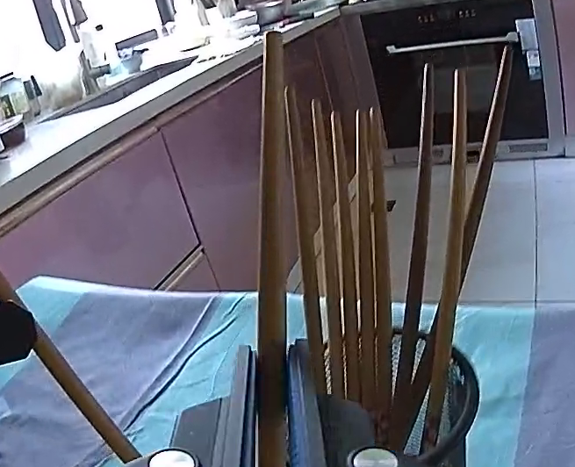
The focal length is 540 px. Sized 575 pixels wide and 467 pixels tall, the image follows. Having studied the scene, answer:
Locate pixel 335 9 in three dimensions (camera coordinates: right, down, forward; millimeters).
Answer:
(215, -973, 2199)

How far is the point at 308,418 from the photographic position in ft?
0.301

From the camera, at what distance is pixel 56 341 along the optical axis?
1.568 feet

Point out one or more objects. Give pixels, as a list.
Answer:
- black mesh holder (466, 404)

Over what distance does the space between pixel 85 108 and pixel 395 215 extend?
1247 millimetres

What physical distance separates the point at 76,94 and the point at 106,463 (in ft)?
4.716

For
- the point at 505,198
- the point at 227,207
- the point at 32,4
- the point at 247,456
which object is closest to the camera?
the point at 247,456

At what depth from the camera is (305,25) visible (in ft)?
6.177

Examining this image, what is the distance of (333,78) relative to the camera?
220.9 cm

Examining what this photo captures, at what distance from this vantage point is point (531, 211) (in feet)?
6.134

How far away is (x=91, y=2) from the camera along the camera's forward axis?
1912 millimetres

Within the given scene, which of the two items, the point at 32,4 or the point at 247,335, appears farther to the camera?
the point at 32,4

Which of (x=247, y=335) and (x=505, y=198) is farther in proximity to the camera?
(x=505, y=198)

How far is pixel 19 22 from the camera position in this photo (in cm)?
156.9

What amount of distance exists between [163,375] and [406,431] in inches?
9.11

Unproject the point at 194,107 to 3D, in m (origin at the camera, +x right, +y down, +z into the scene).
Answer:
(-0.228, -0.310, 1.292)

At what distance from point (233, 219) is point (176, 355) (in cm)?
103.0

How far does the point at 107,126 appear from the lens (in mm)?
1006
